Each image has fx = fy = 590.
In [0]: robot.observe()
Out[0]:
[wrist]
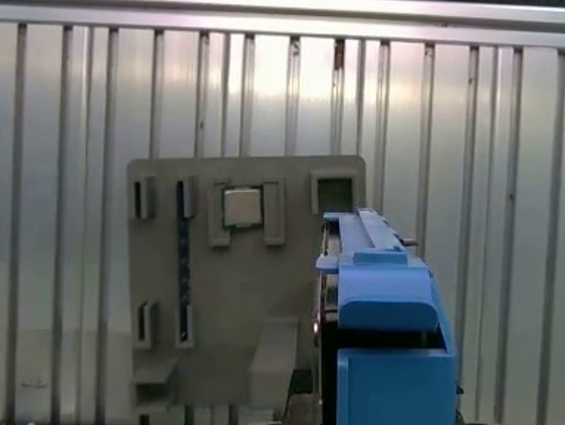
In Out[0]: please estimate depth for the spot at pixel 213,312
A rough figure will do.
approximately 21 inches
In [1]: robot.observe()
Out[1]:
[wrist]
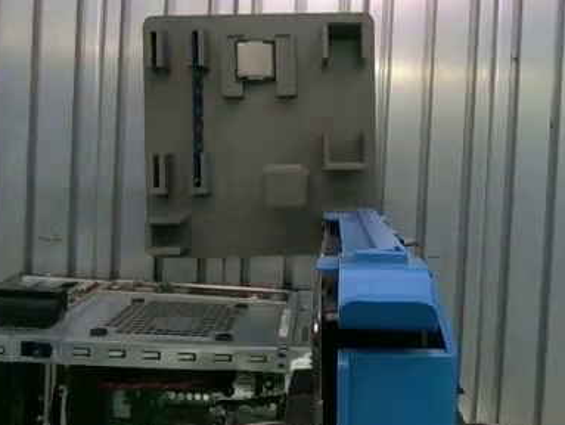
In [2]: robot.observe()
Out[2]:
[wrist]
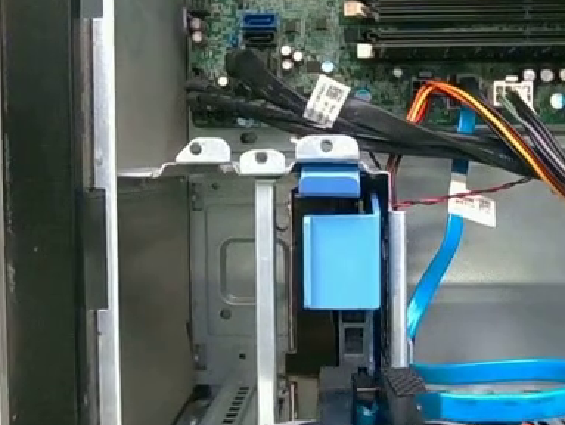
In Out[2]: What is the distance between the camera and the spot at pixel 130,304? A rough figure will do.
approximately 9 inches
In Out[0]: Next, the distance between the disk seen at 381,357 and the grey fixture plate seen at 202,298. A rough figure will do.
approximately 17 inches
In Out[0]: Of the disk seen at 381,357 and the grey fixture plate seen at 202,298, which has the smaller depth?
the disk
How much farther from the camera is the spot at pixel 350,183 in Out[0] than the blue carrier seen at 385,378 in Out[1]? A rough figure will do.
15 inches
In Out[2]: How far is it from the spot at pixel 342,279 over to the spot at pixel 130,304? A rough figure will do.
approximately 4 inches
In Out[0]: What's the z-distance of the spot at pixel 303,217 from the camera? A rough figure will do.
approximately 20 inches
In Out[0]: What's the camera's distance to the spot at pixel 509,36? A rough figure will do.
approximately 20 inches
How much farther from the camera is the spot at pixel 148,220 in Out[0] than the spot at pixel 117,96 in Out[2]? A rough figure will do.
14 inches
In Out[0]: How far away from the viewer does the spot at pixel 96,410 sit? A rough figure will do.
approximately 22 inches
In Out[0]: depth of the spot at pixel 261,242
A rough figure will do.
approximately 20 inches
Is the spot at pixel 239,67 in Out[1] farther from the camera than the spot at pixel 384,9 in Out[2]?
yes
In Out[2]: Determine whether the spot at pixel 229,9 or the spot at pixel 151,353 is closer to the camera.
the spot at pixel 151,353
